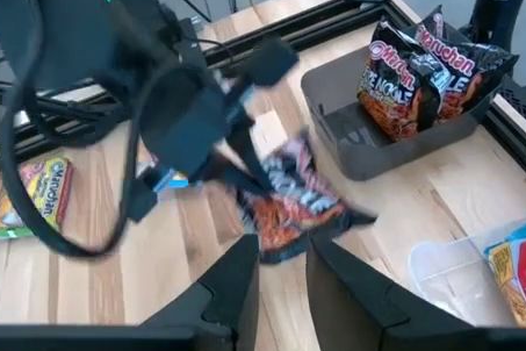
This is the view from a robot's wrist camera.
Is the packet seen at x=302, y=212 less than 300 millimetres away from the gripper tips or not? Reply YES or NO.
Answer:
YES.
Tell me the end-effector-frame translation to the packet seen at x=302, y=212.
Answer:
Right: 36 millimetres, down: 82 millimetres, forward: 206 millimetres.
